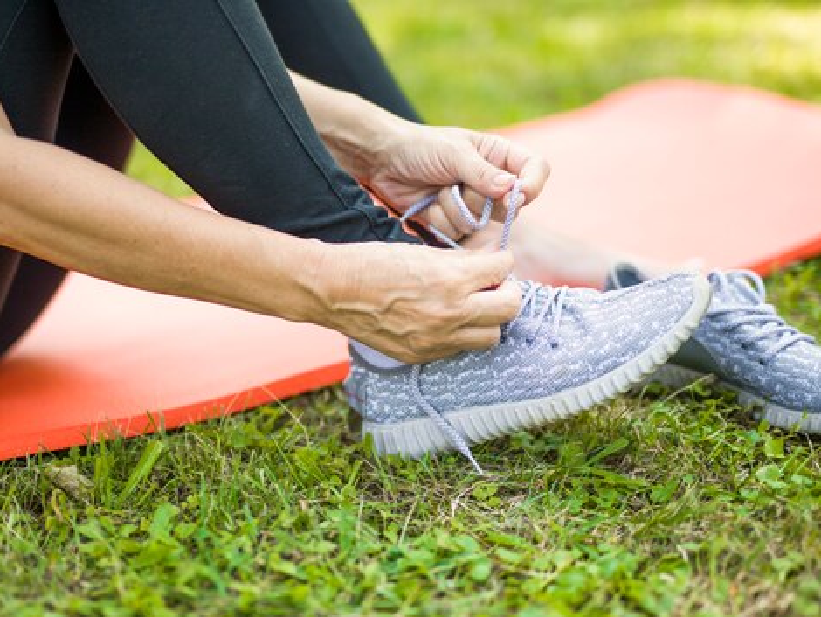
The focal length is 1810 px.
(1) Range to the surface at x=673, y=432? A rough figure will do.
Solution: 1.3 meters from the camera.
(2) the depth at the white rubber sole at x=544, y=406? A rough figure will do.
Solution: Looks like 1.3 meters.
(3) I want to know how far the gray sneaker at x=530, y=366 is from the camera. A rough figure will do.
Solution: About 1.3 meters.
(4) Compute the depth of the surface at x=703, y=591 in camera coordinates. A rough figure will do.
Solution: Somewhere near 1.1 meters.
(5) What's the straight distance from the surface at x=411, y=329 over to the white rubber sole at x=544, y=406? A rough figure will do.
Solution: Around 0.1 meters.
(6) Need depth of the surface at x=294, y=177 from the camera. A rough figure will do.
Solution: Close to 1.2 meters.
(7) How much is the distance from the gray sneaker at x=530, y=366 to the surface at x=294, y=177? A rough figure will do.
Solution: roughly 0.2 meters
